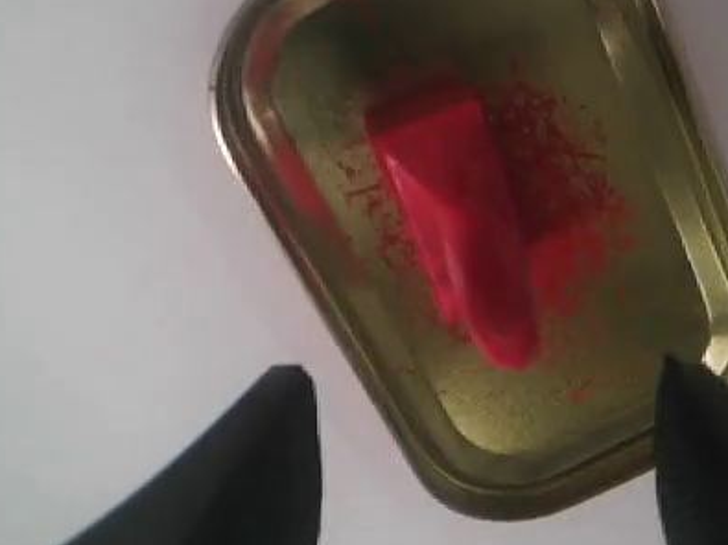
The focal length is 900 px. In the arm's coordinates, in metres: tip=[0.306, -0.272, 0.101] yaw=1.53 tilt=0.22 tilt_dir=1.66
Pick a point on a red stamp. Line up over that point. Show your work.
Red stamp: at (454, 225)
Spot straight below the gripper: (424, 277)
Error right in the image ≈ 0.002 m
Error up in the image ≈ 0.015 m
Image right, in the arm's axes = (cos(yaw), sin(yaw)) = (cos(1.53), sin(1.53)) = (0.041, 0.999)
Image up, in the arm's axes = (-sin(yaw), cos(yaw)) = (-0.999, 0.041)
Move = error right × image right + error up × image up = 0.002 × (0.041, 0.999) + 0.015 × (-0.999, 0.041) = (-0.015, 0.003) m
Goal = tip + move = (0.306, -0.272) + (-0.015, 0.003) = (0.291, -0.269) m
Distance to move = √((-0.015)² + 0.003²) = 0.015 m
Lined up to begin with (within 0.02 m)? 0.015 < 0.02, so yes
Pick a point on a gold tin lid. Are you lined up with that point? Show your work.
Gold tin lid: at (660, 137)
Spot straight below the gripper: (424, 277)
Error right in the image ≈ 0.052 m
Error up in the image ≈ 0.019 m
Image right, in the arm's axes = (cos(yaw), sin(yaw)) = (cos(1.53), sin(1.53)) = (0.041, 0.999)
Image up, in the arm's axes = (-sin(yaw), cos(yaw)) = (-0.999, 0.041)
Move = error right × image right + error up × image up = 0.052 × (0.041, 0.999) + 0.019 × (-0.999, 0.041) = (-0.017, 0.053) m
Goal = tip + move = (0.306, -0.272) + (-0.017, 0.053) = (0.289, -0.219) m
Distance to move = √((-0.017)² + 0.053²) = 0.056 m
Lined up (within 0.02 m)? 0.056 ≥ 0.02, so no
